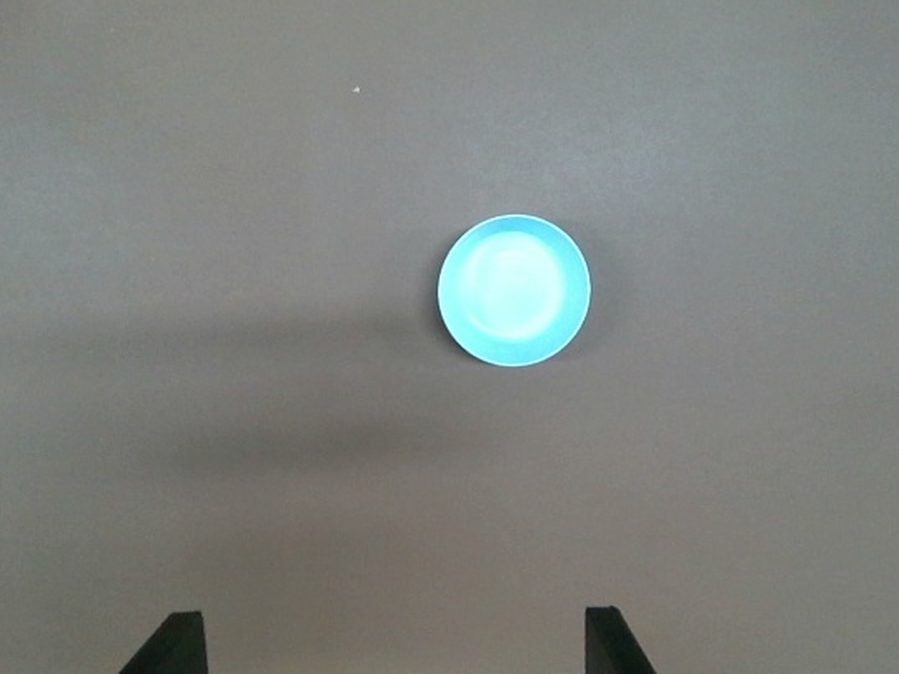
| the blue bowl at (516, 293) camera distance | 54.5 centimetres |
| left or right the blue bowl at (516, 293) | Right |
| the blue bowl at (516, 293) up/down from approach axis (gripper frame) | Up 9.2 centimetres |
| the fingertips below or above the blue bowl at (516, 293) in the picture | Below |
